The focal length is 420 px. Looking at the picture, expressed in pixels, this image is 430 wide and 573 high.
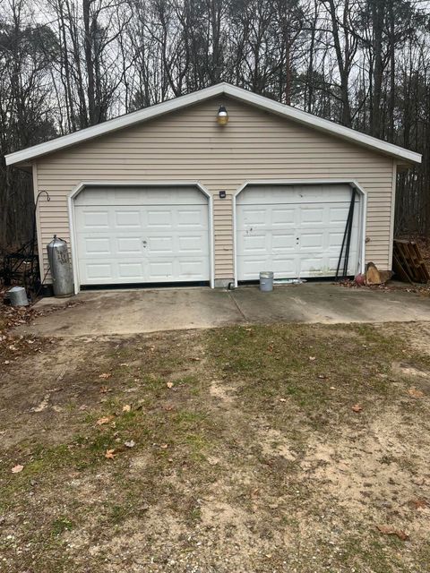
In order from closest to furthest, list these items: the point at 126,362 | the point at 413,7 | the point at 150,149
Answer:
1. the point at 126,362
2. the point at 150,149
3. the point at 413,7

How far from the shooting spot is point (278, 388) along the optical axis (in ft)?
13.6

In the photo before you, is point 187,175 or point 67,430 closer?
point 67,430

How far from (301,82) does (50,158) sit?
44.3 ft

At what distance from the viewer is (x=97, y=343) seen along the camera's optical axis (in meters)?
5.66

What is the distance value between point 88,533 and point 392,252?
9.48 metres

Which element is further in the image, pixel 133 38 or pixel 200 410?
pixel 133 38

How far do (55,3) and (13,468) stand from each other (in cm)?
1759

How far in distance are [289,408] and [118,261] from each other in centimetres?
627

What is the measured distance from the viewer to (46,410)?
12.4 feet

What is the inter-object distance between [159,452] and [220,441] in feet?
1.55

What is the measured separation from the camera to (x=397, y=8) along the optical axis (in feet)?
53.1

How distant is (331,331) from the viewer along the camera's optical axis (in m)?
6.01

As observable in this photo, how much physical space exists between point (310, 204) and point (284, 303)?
9.54 feet

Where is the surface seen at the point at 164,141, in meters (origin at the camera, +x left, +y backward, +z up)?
(1.06, -8.76, 3.02)

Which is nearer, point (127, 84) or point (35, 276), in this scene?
point (35, 276)

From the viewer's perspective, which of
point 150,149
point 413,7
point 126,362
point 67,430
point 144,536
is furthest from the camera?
point 413,7

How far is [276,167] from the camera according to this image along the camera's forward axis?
9.12 meters

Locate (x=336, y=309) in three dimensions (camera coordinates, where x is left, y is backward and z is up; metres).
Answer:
(-2.10, -7.27, -0.40)

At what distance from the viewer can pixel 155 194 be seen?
9.01 meters

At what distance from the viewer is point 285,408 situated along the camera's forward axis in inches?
146

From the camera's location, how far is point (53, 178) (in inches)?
337

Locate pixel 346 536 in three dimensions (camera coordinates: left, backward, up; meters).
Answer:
(-0.70, -2.24, -1.33)
